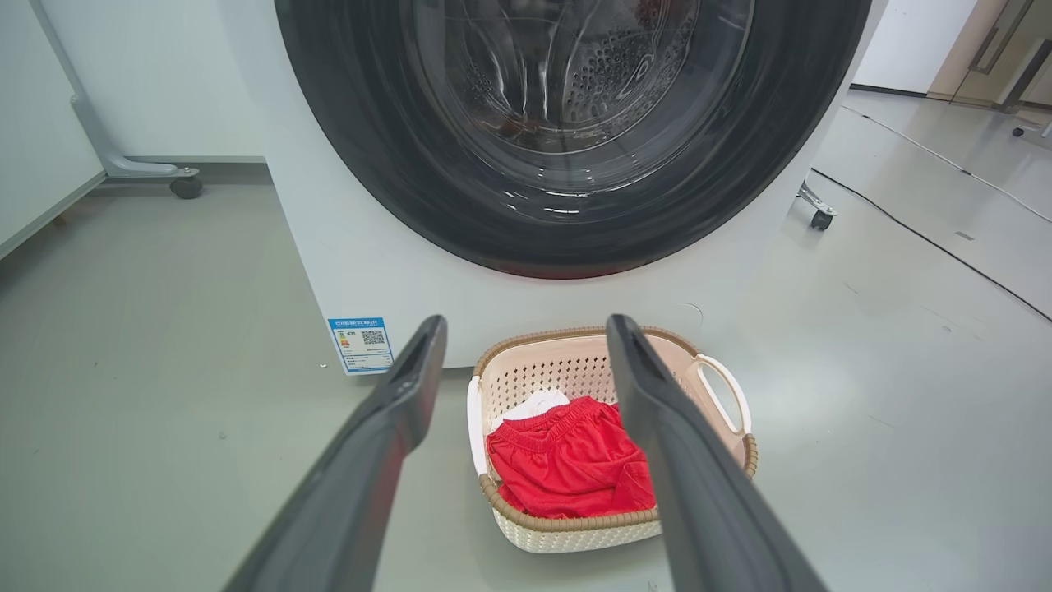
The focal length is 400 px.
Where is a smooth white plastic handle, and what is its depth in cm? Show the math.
Pixel: (703, 358)
Edges: (703, 354), (749, 432)
Size in the image = √((749 - 703)² + (432 - 354)²) = 91 px
Actual size ≈ 10.2 cm
Depth = focal length · actual size / size in the image = 400 · 10.2 / 91 = 44.8 cm
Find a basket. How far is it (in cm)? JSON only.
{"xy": [556, 358], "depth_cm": 53.2}
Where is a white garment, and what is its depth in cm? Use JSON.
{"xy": [549, 397], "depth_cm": 55.7}
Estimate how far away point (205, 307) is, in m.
0.715
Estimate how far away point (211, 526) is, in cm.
44.7
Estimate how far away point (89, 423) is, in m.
0.521
